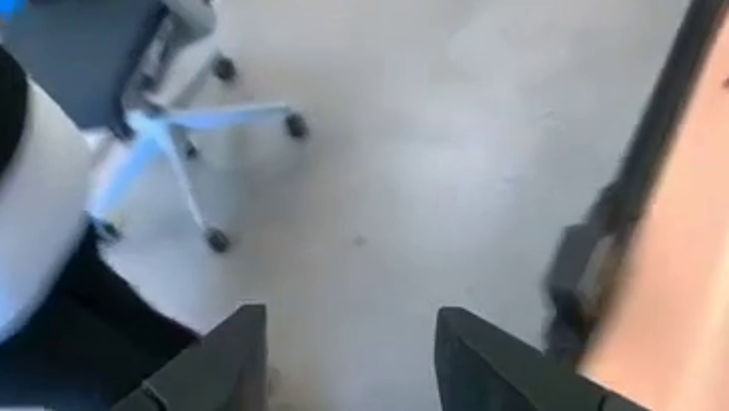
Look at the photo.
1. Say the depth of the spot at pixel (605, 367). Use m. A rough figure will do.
0.4 m.
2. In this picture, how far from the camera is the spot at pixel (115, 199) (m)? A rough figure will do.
1.9 m.
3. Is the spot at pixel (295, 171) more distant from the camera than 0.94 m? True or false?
True.
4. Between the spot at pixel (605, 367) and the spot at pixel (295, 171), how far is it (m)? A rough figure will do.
1.4 m.
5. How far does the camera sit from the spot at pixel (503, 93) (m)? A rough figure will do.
1.7 m.
